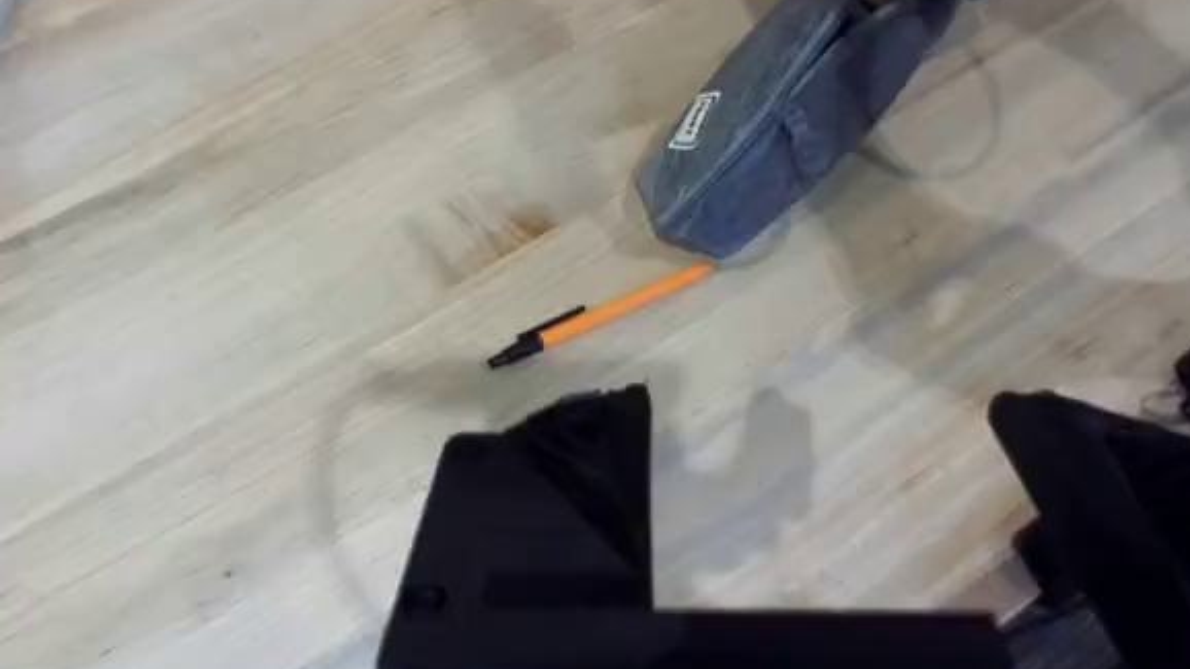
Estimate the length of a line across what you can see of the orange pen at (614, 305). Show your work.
Actual size ≈ 14.5 cm
Opposite edges: (489, 361), (711, 262)
Apparent size = √((711 - 489)² + (361 - 262)²) = 243 px
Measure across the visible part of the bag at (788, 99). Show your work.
Actual size ≈ 8.6 cm
Opposite edges: (731, 53), (849, 149)
Apparent size = √((849 - 731)² + (149 - 53)²) = 152 px
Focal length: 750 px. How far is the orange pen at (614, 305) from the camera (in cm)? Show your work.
Depth = focal length × actual size / apparent size = 750 × 14.5 / 243 = 44.8 cm
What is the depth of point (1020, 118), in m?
0.511
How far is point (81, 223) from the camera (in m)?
0.403
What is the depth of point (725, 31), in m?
0.478
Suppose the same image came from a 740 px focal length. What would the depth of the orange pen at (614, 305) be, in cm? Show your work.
Depth = focal length × actual size / apparent size = 740 × 14.5 / 243 = 44.2 cm
